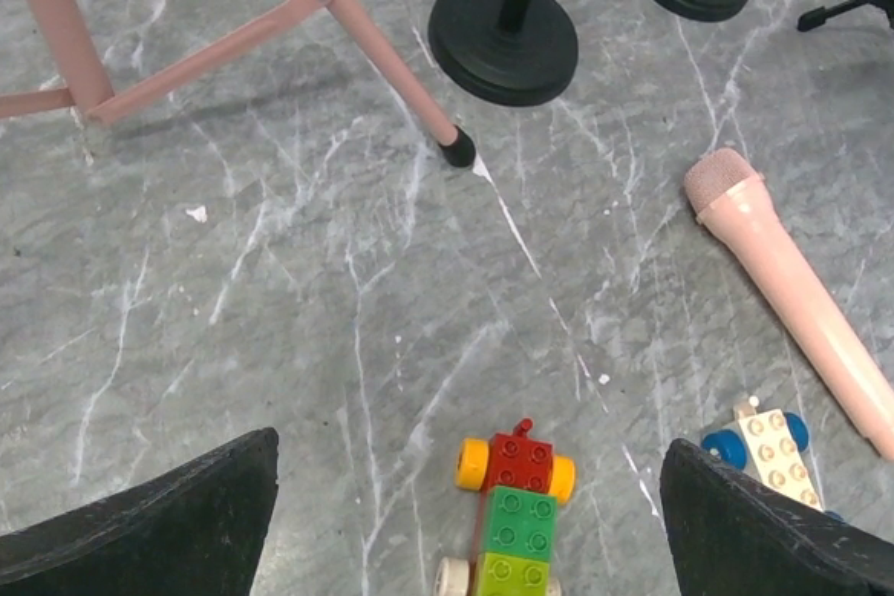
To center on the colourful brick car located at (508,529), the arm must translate right.
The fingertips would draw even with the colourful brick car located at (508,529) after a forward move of 2.3 inches.
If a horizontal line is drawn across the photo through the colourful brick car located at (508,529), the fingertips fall above it.
